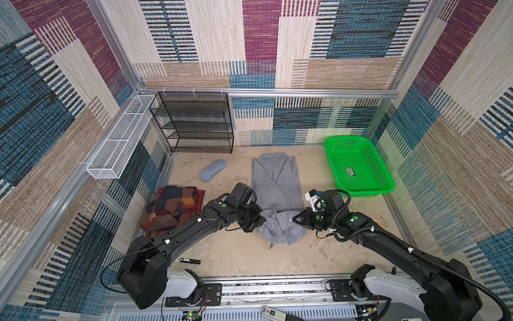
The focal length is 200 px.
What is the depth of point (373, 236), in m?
0.538
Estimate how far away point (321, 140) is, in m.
1.256
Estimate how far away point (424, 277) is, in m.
0.435
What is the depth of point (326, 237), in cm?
69.2
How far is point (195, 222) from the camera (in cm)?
52.5
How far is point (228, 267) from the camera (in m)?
0.811
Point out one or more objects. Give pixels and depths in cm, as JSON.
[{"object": "blue fabric glasses case", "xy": [217, 166], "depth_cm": 111.5}, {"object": "green plastic basket", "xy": [357, 170], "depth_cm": 110.5}, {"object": "multicolour patchwork folded shirt", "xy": [155, 210], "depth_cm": 91.9}, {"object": "aluminium base rail", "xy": [302, 297], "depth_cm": 74.5}]
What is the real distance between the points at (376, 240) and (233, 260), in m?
0.543
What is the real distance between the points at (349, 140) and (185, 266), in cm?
104.3
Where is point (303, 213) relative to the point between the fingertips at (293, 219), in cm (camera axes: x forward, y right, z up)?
-4.2, 3.0, 3.4
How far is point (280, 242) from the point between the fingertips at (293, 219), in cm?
10.3
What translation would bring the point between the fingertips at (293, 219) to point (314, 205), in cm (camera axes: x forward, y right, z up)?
-6.3, 6.7, 7.0
